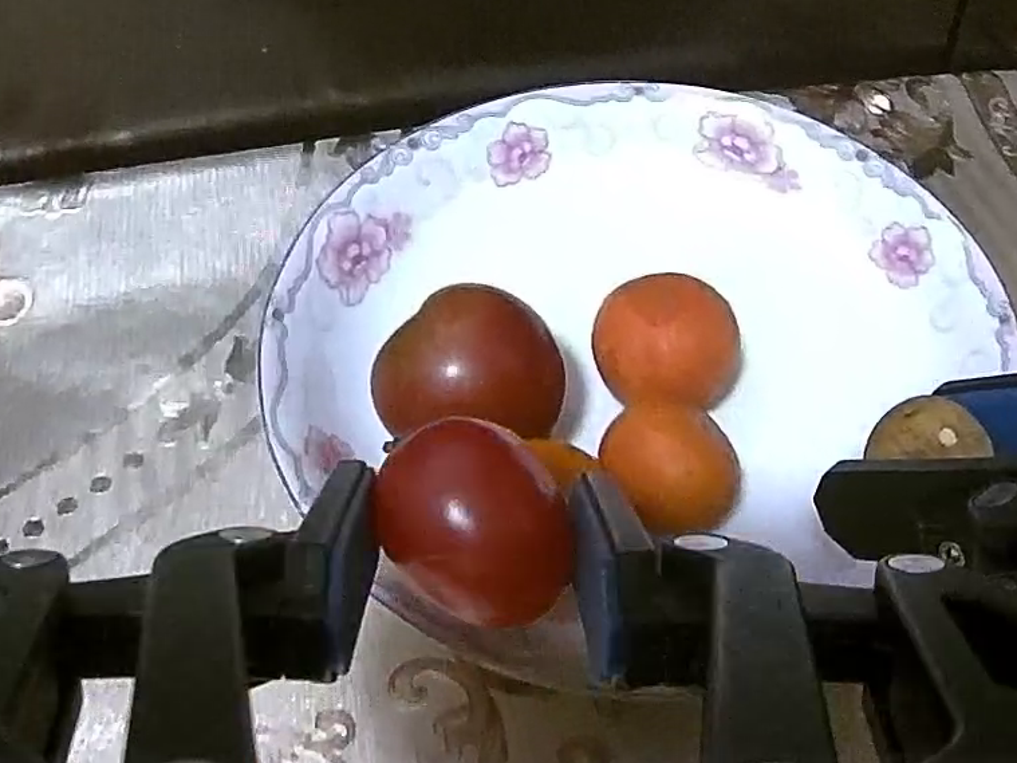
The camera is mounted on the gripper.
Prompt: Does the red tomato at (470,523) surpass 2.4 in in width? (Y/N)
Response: N.

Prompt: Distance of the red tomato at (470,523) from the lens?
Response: 14.0 cm.

